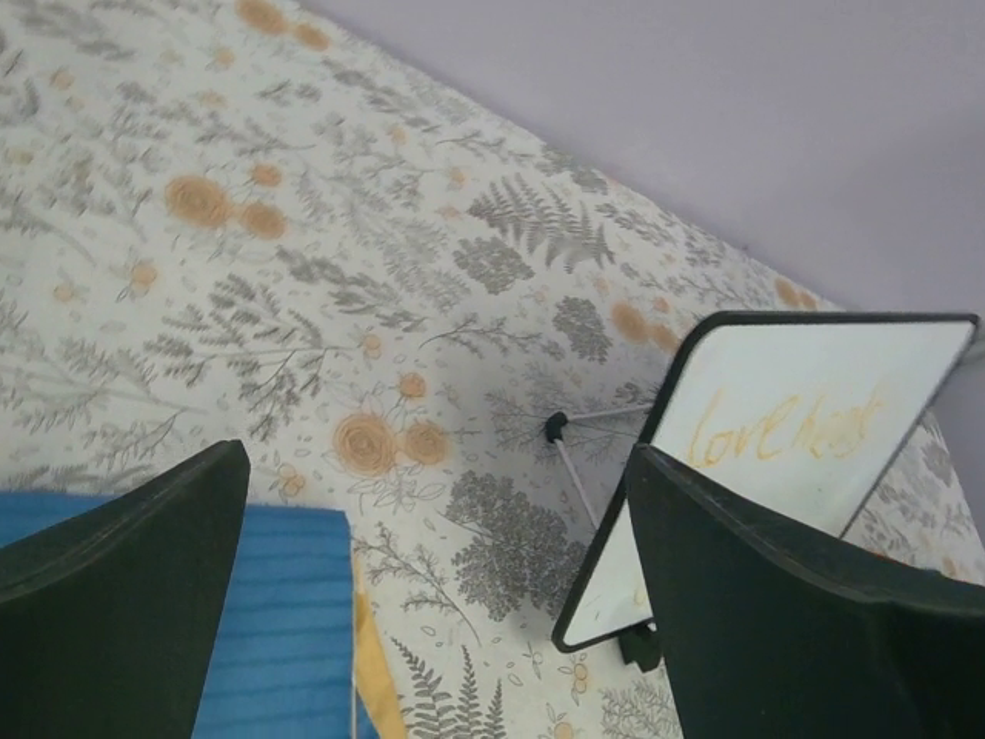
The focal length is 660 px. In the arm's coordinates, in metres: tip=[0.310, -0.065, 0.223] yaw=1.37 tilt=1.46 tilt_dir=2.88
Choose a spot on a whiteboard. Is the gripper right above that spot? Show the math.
Whiteboard: pixel (798, 393)
Spot straight below the gripper: (226, 632)
Gap right in the picture ~ 0.243 m
Gap up in the picture ~ 0.116 m
Picture right, in the arm's axes = (cos(yaw), sin(yaw)) = (cos(1.37), sin(1.37)) = (0.199, 0.980)
Picture up, in the arm's axes = (-sin(yaw), cos(yaw)) = (-0.980, 0.199)
Move = gap right * picture right + gap up * picture up = 0.243 * (0.199, 0.980) + 0.116 * (-0.980, 0.199) = (-0.065, 0.261) m
New position = tip + move = (0.310, -0.065) + (-0.065, 0.261) = (0.245, 0.196) m
Distance to move = sqrt((-0.065)**2 + 0.261**2) = 0.269 m
Lined up (within 0.02 m)? 0.269 >= 0.02, so no
